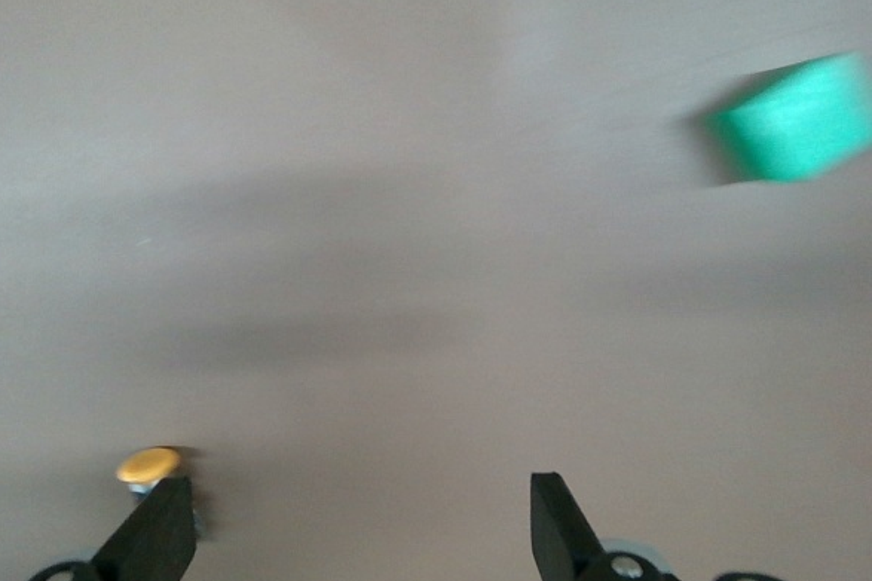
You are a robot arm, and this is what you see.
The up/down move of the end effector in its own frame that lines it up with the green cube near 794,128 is 119 mm up.
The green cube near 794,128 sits 289 mm from the gripper's fingertips.
